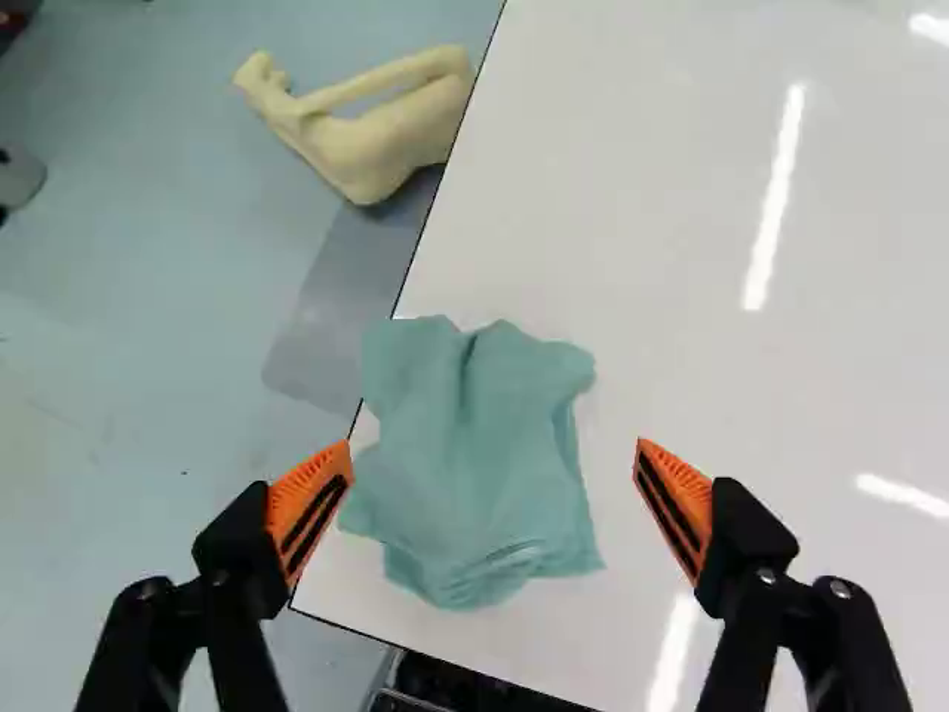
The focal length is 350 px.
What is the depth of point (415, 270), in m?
0.324
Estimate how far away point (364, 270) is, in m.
1.136
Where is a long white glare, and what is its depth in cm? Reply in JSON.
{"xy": [786, 152], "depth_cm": 34.7}
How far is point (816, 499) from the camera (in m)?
0.282
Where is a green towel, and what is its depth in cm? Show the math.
Position in the image: (469, 490)
Endpoints: (462, 333), (473, 607)
Apparent size = sqrt((473 - 462)^2 + (607 - 333)^2) = 274 px
Physical size ≈ 19.8 cm
Depth = focal length * physical size / apparent size = 350 * 19.8 / 274 = 25.3 cm
